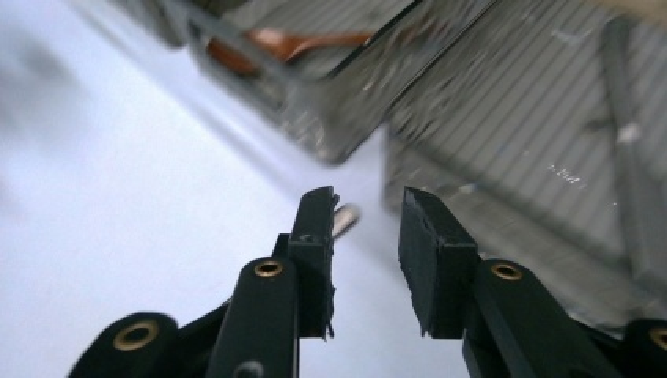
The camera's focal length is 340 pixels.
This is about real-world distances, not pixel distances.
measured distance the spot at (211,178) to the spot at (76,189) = 10 centimetres
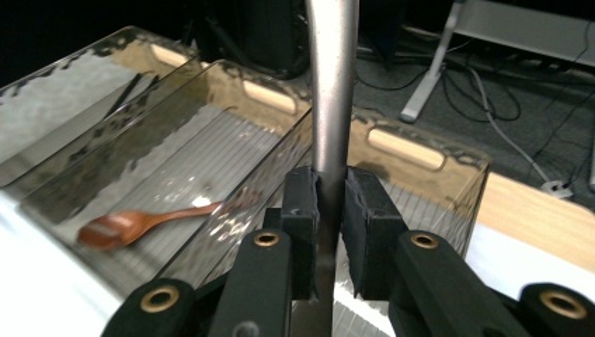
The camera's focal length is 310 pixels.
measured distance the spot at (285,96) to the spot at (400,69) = 144 centimetres
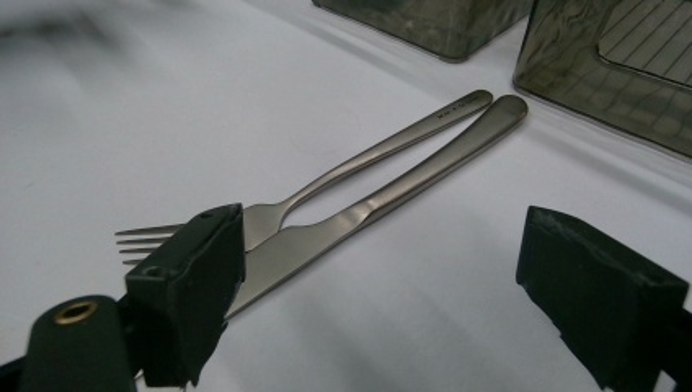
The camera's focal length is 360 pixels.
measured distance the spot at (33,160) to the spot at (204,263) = 21 centimetres
